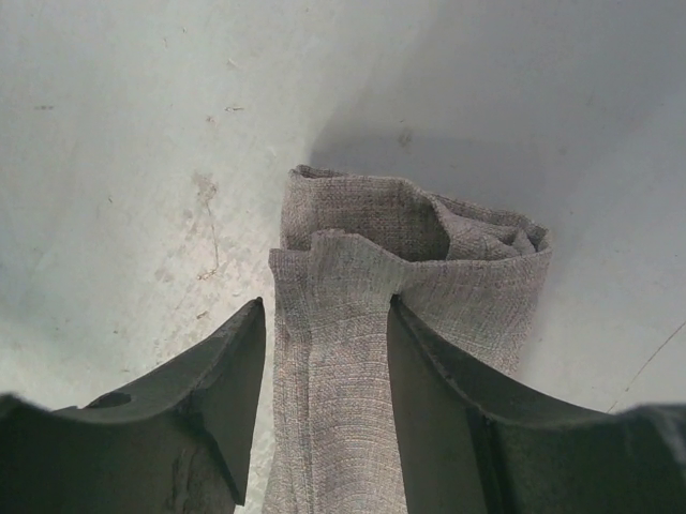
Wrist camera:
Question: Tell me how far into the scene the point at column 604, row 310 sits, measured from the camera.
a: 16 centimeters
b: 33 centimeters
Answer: a

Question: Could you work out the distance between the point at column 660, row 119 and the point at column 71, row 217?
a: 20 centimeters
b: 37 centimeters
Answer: a

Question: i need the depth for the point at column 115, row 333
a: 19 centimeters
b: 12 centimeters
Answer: a

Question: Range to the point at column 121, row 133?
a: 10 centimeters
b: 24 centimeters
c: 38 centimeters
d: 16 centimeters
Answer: d

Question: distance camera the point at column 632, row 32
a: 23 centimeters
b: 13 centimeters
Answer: b

